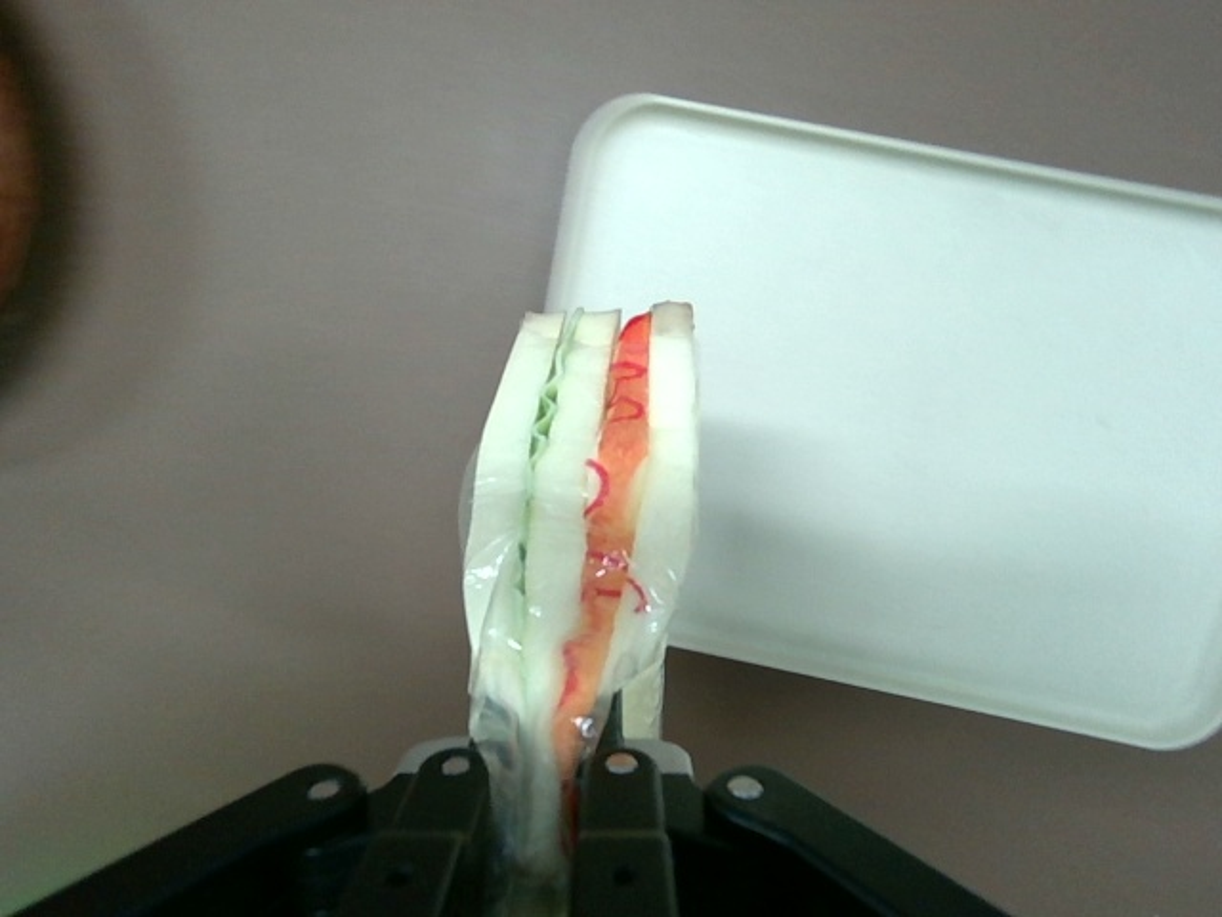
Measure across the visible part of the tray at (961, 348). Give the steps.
Actual size ≈ 27.0 cm
Opposite edges: (852, 683), (949, 151)
Size in pixels = √((949 − 852)² + (683 − 151)²) = 541 px
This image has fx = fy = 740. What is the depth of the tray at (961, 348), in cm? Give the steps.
Depth = focal length × actual size / size in pixels = 740 × 27.0 / 541 = 36.9 cm
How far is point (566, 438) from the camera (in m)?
0.164
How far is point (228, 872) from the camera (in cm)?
9.2
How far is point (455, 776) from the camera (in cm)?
11.3
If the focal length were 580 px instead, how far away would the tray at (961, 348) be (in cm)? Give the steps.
Depth = focal length × actual size / size in pixels = 580 × 27.0 / 541 = 28.9 cm
